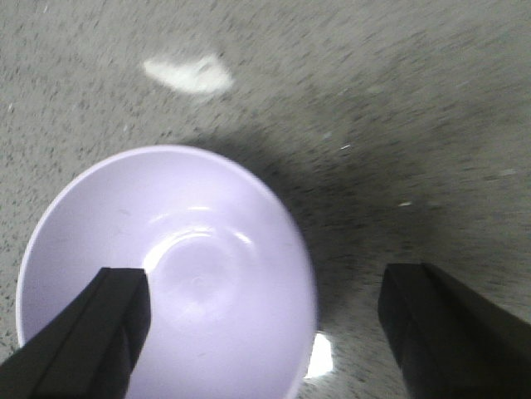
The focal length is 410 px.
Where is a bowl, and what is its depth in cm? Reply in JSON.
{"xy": [179, 212], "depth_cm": 22.6}
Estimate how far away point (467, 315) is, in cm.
8.6
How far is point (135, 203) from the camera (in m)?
0.219
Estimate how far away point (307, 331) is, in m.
0.167
